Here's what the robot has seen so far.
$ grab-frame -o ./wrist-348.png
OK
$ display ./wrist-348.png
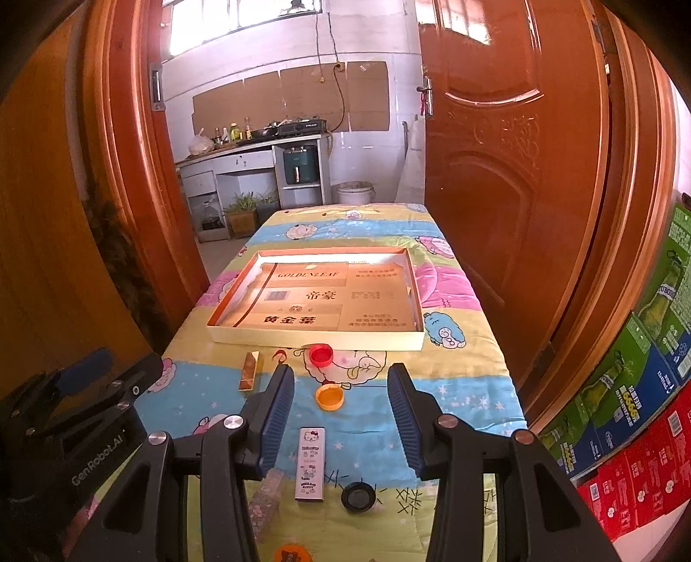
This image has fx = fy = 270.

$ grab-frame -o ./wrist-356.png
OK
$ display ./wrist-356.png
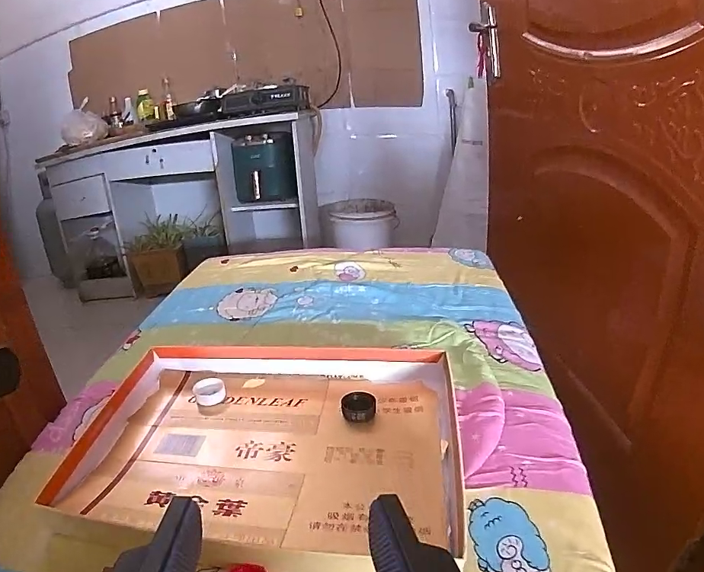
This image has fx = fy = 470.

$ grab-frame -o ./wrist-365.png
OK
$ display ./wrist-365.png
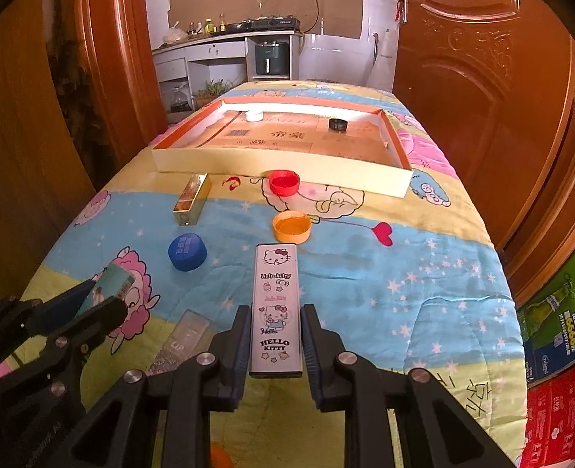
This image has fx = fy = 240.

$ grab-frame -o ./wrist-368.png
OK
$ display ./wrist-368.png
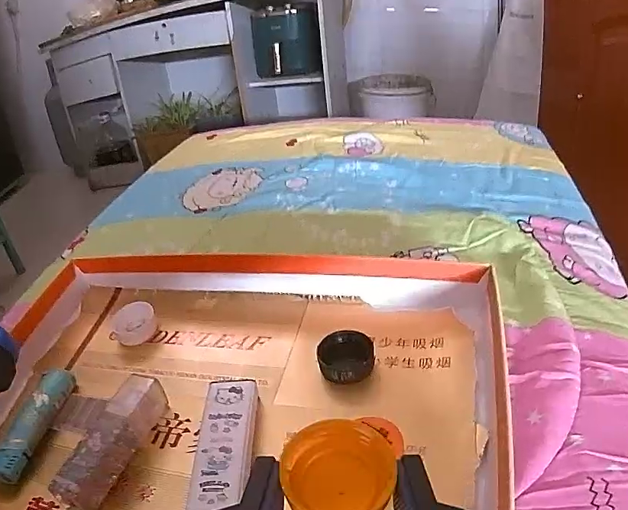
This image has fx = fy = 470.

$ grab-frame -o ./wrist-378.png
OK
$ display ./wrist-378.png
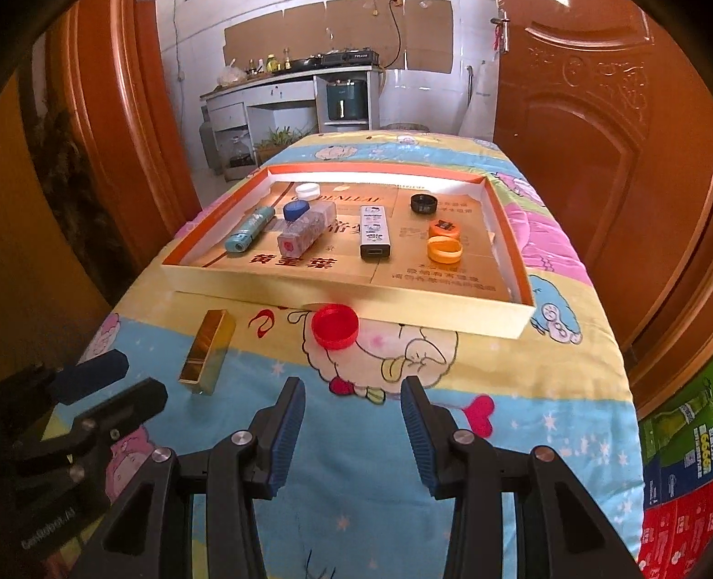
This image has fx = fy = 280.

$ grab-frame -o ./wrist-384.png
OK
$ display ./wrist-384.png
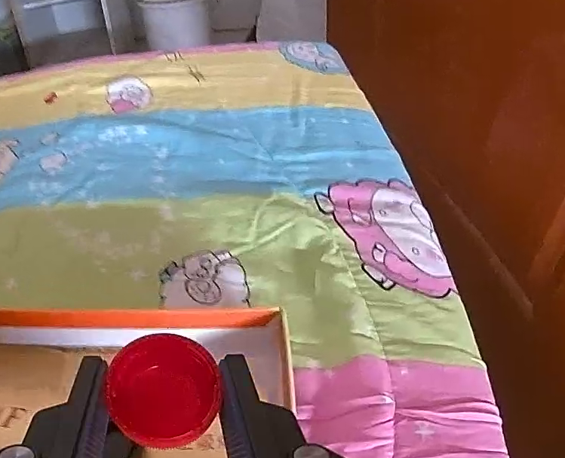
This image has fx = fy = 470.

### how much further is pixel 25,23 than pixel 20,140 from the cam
97.9 cm

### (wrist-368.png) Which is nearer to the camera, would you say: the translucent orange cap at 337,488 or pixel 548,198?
The translucent orange cap at 337,488

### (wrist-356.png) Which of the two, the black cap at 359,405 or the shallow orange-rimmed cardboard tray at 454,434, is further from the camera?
The black cap

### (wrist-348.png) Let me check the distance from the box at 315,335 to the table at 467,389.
19.7 cm

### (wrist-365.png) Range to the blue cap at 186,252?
17.1 cm

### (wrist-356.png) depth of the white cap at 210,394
40.9 cm

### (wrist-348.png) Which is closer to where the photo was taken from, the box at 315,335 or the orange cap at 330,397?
The orange cap

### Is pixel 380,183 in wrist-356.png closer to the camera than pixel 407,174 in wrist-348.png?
No

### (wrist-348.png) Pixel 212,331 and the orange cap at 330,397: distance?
19.6 cm

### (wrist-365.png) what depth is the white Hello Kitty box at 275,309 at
11.8 cm

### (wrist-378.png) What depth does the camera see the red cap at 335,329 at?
18.0 cm

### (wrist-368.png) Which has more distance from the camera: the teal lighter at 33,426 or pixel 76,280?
Pixel 76,280

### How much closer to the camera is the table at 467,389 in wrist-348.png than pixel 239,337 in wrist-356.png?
26.2 cm

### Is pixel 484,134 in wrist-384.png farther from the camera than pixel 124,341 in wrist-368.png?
Yes

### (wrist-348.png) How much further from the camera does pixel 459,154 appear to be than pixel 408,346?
45.6 cm

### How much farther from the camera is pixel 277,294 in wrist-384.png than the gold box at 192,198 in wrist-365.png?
4.5 cm

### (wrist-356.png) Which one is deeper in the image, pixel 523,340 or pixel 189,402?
Pixel 523,340

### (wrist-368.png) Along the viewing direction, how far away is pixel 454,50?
185.3 cm

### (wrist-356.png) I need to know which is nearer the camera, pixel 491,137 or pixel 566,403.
Pixel 566,403

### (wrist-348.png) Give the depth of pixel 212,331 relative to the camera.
34.6 cm

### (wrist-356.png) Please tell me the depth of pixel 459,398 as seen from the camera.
41.0 cm

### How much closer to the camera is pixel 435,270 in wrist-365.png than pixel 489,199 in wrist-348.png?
52.1 cm

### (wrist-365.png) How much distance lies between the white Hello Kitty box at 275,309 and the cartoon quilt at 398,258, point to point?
11.8 cm

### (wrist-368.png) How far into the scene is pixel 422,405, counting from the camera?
21.6 cm

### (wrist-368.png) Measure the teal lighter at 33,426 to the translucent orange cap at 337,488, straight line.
20.4 cm

